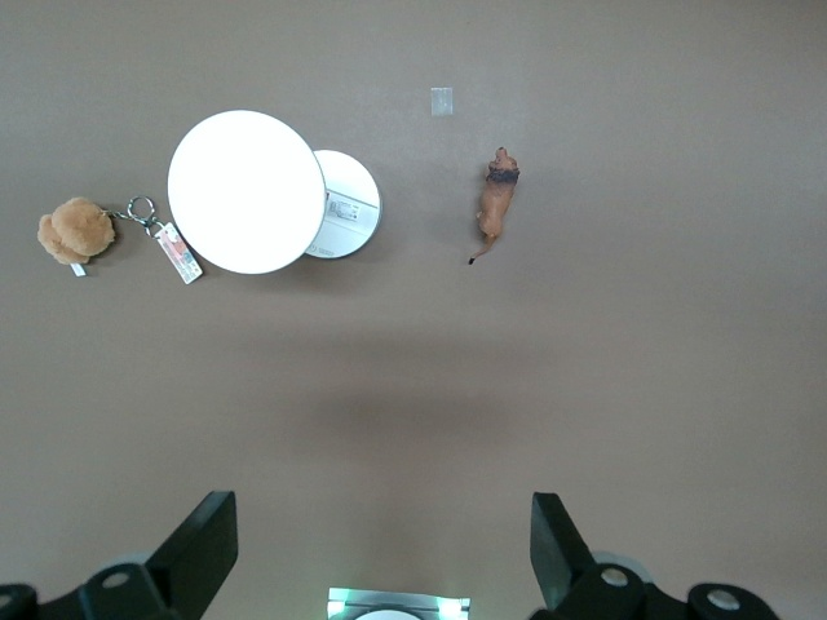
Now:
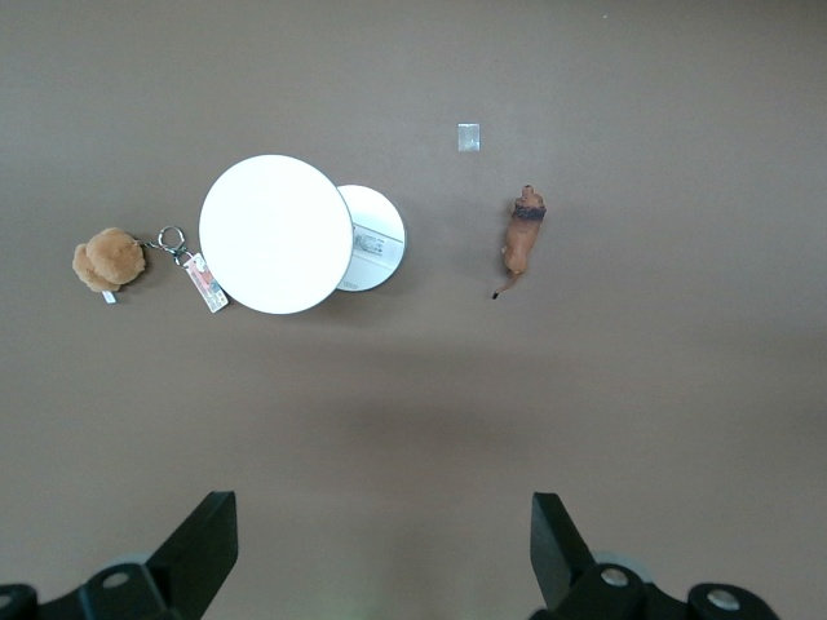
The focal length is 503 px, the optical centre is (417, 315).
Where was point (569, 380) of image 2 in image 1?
[545, 343]
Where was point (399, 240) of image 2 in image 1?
[375, 206]
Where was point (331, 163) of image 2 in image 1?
[303, 128]
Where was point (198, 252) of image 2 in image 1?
[169, 221]
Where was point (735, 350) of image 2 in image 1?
[705, 311]
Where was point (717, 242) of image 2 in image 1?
[688, 204]
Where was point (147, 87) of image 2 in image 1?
[109, 49]
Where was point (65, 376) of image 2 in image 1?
[35, 352]
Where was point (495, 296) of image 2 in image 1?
[471, 261]
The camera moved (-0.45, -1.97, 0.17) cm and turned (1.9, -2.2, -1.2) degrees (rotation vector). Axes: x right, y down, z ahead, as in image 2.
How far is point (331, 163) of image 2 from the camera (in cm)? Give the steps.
Match in image 1: (303, 128)
Lens distortion: small
Corrected for the turn = (303, 128) rotated by (-1.9, 2.2, 1.2) degrees = (328, 146)
Disparity in y = 146 − 163 = -17 px
Pixels from centre = 146 − 315 = -169 px
Depth = (focal length × move down − pixels from centre × move ahead) / disparity = (503 × (-1.97) − (-169) × 0.17) / (-17) = (-990.91 − (-28.73)) / (-17) = -962.18 / (-17) = 56.6 cm
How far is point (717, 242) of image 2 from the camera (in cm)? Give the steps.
Match in image 1: (688, 204)
Lens distortion: small
Corrected for the turn = (688, 204) rotated by (-1.9, 2.2, 1.2) degrees = (714, 225)
Disparity in y = 225 − 242 = -17 px
Pixels from centre = 225 − 315 = -90 px
Depth = (focal length × move down − pixels from centre × move ahead) / disparity = (503 × (-1.97) − (-90) × 0.17) / (-17) = (-990.91 − (-15.3)) / (-17) = -975.61 / (-17) = 57.4 cm
